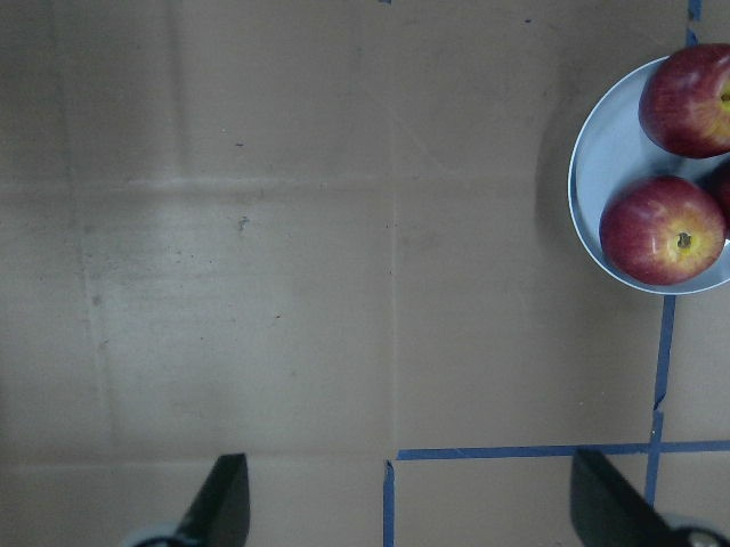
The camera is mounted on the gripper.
the spot at (33, 448) camera distance (centimetres)	46.2
lens-to-spot at (394, 425) distance (centimetres)	46.5
estimated depth of the spot at (520, 462) (centimetres)	47.5
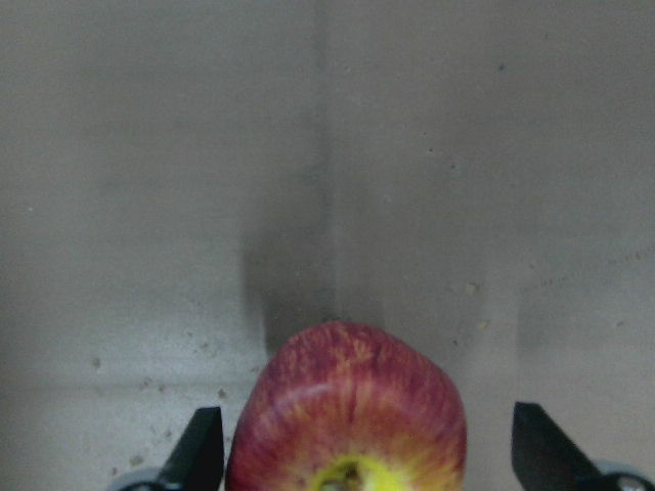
the spot at (308, 167) camera distance (centimetres)	16.5
lens-to-spot at (590, 201) distance (centimetres)	16.7
estimated depth of the spot at (297, 398) (centimetres)	11.4
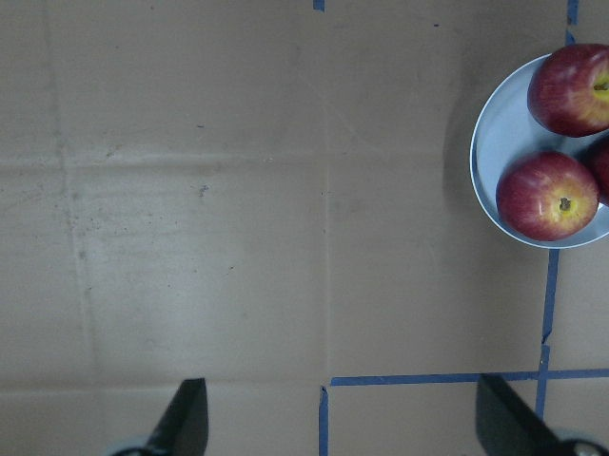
the spot at (469, 407) camera distance (centimetres)	48.4
lens-to-spot at (47, 256) distance (centimetres)	44.3
estimated depth of the spot at (494, 52) (centimetres)	41.6
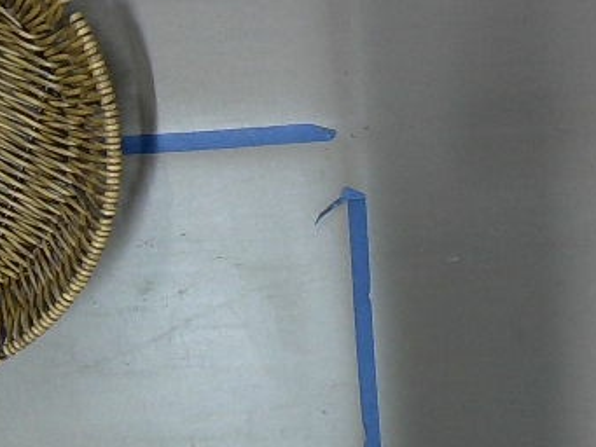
the spot at (280, 93) camera distance (centimetres)	43.2
lens-to-spot at (560, 74) distance (centimetres)	41.7
estimated depth of the spot at (179, 355) (centimetres)	46.7
